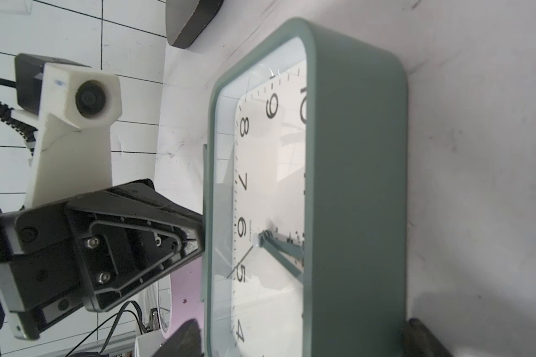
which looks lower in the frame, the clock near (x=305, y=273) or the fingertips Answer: The fingertips.
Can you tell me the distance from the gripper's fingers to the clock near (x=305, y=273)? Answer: ~0.032 m.
